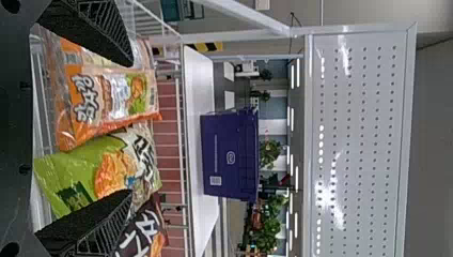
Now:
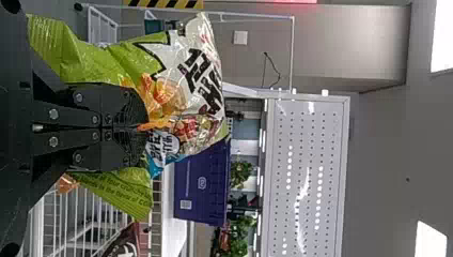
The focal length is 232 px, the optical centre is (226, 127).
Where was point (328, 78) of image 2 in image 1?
hidden
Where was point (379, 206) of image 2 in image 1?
[429, 178]
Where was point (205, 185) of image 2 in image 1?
[234, 160]
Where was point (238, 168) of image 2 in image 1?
[267, 148]
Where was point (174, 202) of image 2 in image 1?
[204, 178]
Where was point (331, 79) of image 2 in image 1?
hidden
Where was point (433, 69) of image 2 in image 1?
out of view
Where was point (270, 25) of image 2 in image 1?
out of view
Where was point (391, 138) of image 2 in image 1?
[444, 101]
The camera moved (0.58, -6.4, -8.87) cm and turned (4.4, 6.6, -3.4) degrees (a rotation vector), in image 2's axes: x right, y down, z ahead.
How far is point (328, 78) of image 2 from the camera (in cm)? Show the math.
Same point in image 1: hidden, so can't triangulate
Depth by eye ≈ 214.7 cm
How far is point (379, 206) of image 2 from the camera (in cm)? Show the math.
Same point in image 1: (429, 178)
Lens distortion: small
Without the rotation = (429, 178) rotated by (-4.4, -6.6, 3.4) degrees = (386, 202)
Disparity in x = 386 - 379 = 7 px, too small to triangulate
Depth by eye ≈ 233.7 cm
